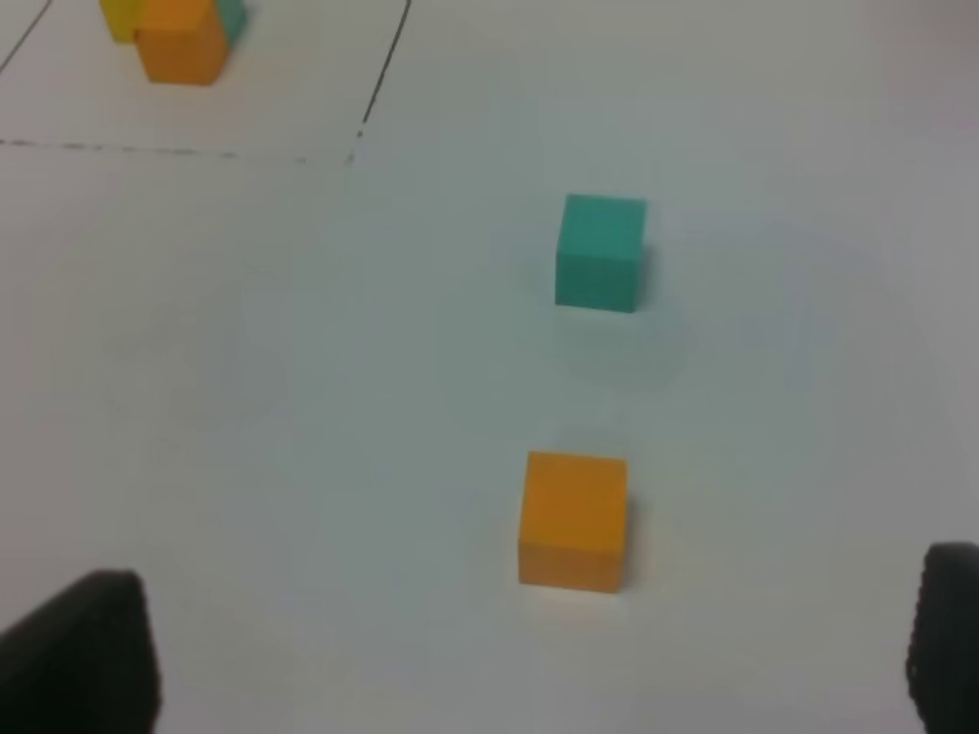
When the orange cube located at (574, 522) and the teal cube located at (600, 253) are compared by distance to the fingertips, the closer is the orange cube.
